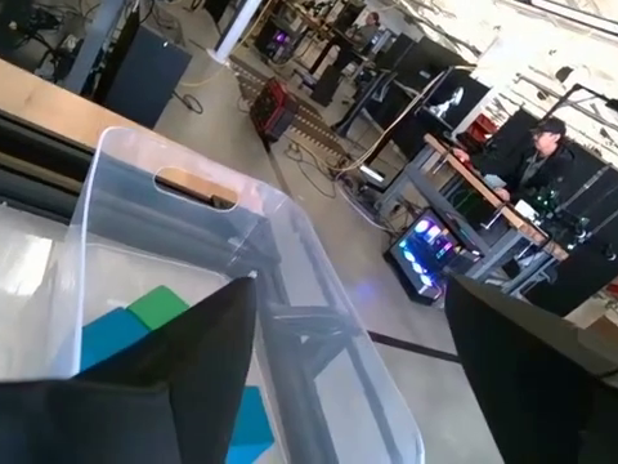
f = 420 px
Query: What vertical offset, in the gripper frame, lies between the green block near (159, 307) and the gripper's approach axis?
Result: Moving 0.053 meters down aligns it.
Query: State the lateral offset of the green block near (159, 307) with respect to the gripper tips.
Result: Close to 0.085 meters left.
